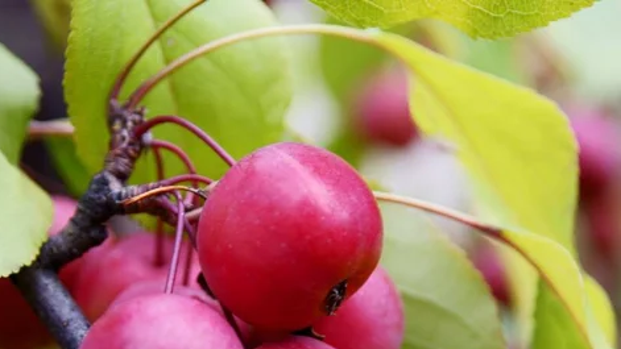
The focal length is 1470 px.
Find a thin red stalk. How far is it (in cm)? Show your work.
Position in the image: (158, 220)
Edge pixels: (158, 150), (160, 266)
Size in pixels = sqrt((160 - 158)^2 + (266 - 150)^2) = 116 px
Physical size: about 2.0 cm
Distance = focal length * physical size / size in pixels = 1470 * 2.0 / 116 = 25.3 cm
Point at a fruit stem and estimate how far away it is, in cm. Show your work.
Position in the image: (187, 128)
Edge pixels: (147, 120), (235, 160)
Size in pixels = sqrt((235 - 147)^2 + (160 - 120)^2) = 97 px
Physical size: about 1.5 cm
Distance = focal length * physical size / size in pixels = 1470 * 1.5 / 97 = 22.7 cm
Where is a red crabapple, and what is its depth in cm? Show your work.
Position in the image: (288, 236)
Edge pixels: (226, 306), (350, 166)
Size in pixels = sqrt((350 - 226)^2 + (306 - 166)^2) = 187 px
Physical size: about 2.6 cm
Distance = focal length * physical size / size in pixels = 1470 * 2.6 / 187 = 20.4 cm
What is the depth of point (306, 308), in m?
0.209
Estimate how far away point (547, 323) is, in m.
0.267
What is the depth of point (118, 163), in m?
0.233
